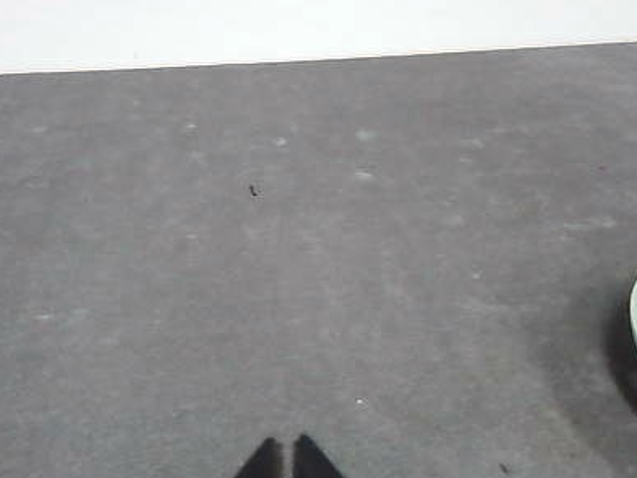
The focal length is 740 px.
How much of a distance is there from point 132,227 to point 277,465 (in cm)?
34.3

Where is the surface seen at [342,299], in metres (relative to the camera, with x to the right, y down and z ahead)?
(0.012, 0.030, 0.370)

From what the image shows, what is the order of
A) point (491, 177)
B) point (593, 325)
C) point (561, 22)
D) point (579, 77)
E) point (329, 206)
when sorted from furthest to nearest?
point (561, 22) > point (579, 77) > point (491, 177) > point (329, 206) > point (593, 325)

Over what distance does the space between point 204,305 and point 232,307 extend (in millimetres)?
14

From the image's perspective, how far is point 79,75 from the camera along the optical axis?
677 millimetres

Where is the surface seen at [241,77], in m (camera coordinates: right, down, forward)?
(-0.069, -0.145, 0.674)

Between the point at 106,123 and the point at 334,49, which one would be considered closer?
the point at 106,123

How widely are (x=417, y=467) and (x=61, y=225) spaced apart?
0.864 feet

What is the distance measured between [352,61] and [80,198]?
346 millimetres

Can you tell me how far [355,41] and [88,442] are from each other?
52.4cm

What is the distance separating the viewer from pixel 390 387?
0.313 m

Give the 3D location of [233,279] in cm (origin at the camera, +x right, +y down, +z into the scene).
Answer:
(-4.4, 2.1, 38.3)

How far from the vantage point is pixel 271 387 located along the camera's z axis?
0.311 meters

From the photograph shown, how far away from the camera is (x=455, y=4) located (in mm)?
716

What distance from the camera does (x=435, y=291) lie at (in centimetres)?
37.7

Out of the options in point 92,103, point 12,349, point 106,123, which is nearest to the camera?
point 12,349

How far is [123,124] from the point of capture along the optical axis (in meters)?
0.573

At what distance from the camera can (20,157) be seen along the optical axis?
0.518m

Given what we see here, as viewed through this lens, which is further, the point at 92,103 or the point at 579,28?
the point at 579,28

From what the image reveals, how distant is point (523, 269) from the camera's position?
397 millimetres

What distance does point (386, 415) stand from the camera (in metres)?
0.298

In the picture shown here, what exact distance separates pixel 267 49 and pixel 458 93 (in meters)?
0.186

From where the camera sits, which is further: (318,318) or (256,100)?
(256,100)
